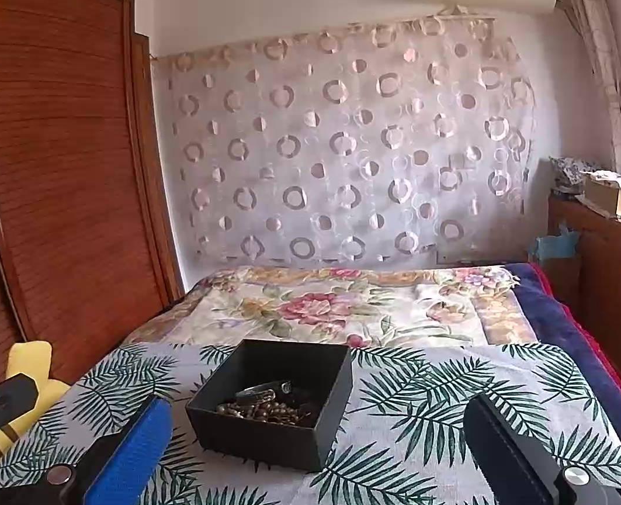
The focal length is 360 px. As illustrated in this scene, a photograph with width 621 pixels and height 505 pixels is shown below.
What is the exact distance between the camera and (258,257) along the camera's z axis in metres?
2.35

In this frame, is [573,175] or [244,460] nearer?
[244,460]

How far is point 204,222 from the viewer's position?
2351 millimetres

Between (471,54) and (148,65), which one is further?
(148,65)

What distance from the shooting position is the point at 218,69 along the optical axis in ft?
6.74

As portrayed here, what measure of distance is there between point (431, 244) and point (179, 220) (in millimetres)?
1666

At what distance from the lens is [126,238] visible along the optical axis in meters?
1.24

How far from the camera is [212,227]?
2.35m

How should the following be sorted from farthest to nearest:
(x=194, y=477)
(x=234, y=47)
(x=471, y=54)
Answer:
(x=234, y=47) → (x=471, y=54) → (x=194, y=477)

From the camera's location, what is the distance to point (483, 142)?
186.8cm

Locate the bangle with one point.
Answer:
(264, 390)

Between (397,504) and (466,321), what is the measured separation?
0.91 metres

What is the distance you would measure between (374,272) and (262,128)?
1.19 meters

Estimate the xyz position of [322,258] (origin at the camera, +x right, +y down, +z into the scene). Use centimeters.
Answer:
(7.7, 3.8, 227.3)

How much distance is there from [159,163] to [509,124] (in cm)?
220.7

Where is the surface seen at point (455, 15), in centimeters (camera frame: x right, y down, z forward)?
(84.5, -146.1, 169.4)

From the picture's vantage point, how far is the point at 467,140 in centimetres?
189.2

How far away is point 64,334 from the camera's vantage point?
0.89 m
